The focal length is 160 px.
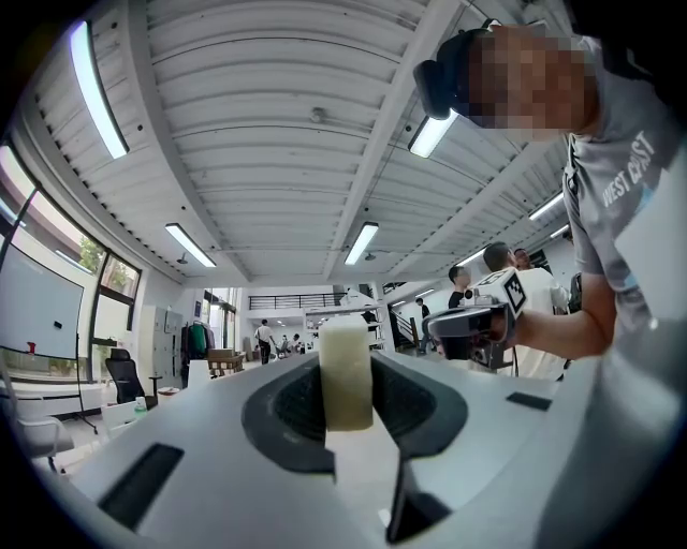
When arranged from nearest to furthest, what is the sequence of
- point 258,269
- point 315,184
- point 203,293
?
1. point 315,184
2. point 258,269
3. point 203,293

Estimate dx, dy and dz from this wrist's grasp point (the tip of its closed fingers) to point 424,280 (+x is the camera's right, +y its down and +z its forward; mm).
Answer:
(2281, 157, 4340)

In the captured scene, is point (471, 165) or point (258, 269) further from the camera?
point (258, 269)

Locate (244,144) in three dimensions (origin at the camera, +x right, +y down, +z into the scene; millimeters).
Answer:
(-930, -1185, 1104)

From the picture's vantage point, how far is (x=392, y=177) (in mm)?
1728

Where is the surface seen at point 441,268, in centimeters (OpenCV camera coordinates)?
(309.4, -14.9, 479.9)

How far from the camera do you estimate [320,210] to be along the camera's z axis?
214.6 cm

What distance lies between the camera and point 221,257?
2.802 meters

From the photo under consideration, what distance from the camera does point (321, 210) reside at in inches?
84.62

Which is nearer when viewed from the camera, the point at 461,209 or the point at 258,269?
the point at 461,209

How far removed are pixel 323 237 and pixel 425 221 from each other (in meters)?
1.813

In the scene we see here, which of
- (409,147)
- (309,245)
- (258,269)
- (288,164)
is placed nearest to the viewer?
(409,147)

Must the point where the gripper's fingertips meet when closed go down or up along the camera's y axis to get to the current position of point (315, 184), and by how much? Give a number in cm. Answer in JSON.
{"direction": "up", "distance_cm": 107.8}

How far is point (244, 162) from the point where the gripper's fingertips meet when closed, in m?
1.935

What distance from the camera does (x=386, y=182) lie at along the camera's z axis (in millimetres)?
1800

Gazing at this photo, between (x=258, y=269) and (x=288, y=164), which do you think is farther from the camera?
(x=258, y=269)

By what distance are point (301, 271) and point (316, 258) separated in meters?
0.770

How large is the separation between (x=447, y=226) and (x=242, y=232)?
3545mm

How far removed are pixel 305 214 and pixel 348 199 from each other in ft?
2.127

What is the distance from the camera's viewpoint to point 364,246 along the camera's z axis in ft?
8.079

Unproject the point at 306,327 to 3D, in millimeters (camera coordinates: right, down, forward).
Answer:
(-833, 1155, 3286)

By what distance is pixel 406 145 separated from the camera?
1338mm

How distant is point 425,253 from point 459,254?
143.5cm

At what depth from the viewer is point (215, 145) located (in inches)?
40.00

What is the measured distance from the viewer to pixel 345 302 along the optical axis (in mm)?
3773

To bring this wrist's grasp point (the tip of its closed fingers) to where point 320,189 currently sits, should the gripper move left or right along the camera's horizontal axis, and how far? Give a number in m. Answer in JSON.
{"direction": "left", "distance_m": 0.311}

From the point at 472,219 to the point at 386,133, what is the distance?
102.20 inches
